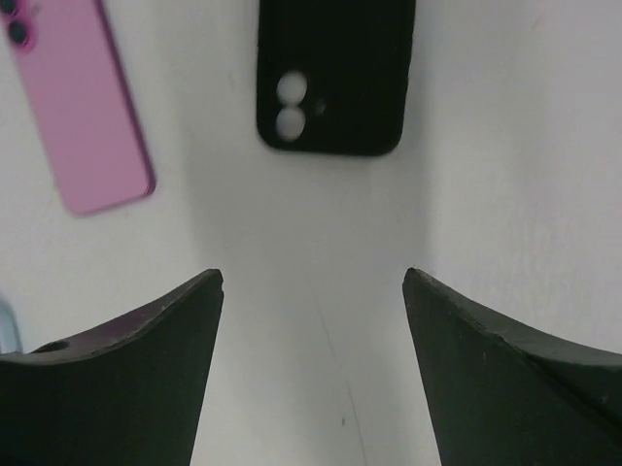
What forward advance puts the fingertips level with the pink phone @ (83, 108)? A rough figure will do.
about 138 mm
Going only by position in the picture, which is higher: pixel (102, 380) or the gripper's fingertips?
the gripper's fingertips
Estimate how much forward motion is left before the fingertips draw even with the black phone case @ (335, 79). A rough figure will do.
about 107 mm
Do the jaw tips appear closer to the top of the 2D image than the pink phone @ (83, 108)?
no
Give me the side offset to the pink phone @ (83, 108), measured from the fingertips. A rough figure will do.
left by 148 mm
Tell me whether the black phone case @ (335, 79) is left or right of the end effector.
right
